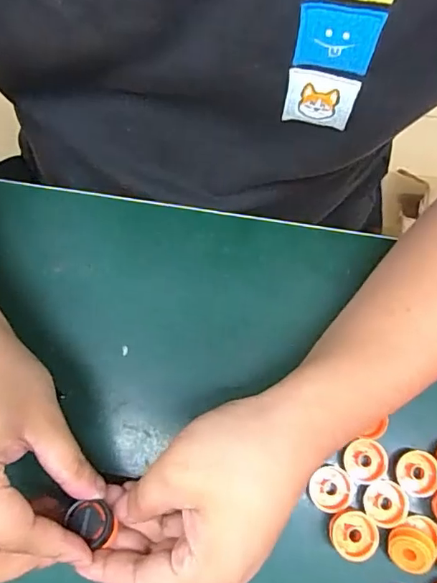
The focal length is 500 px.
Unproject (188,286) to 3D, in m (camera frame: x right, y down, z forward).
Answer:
(-0.021, -0.003, 0.339)

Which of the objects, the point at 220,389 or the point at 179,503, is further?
the point at 220,389

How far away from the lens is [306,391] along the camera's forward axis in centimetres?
23.8

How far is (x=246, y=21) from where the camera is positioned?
0.233m

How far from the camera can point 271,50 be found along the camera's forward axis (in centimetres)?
24.5

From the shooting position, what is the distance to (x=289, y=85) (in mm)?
267

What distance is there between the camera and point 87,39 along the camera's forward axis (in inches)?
10.64

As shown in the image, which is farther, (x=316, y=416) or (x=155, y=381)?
(x=155, y=381)

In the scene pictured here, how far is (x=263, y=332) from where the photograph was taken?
1.071 feet

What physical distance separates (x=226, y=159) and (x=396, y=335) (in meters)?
0.155

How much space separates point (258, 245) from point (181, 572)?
0.203 meters

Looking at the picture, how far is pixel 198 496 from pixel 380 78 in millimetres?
215

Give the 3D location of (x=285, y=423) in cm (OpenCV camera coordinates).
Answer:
(3.1, 6.1, 23.1)

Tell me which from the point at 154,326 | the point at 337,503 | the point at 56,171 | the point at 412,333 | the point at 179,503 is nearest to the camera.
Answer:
the point at 179,503

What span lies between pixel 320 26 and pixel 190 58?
2.83 inches

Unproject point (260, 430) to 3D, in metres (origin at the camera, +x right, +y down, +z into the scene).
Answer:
(0.019, 0.064, 0.230)

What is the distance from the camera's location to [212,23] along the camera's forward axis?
9.42 inches

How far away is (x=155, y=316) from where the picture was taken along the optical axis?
33.3 cm

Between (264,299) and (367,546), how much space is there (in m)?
0.158

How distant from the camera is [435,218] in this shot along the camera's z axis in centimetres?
29.2

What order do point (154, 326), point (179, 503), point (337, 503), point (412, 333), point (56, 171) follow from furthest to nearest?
point (56, 171) > point (154, 326) > point (337, 503) > point (412, 333) > point (179, 503)

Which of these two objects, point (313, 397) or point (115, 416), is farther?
point (115, 416)

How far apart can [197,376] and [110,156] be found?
164 mm
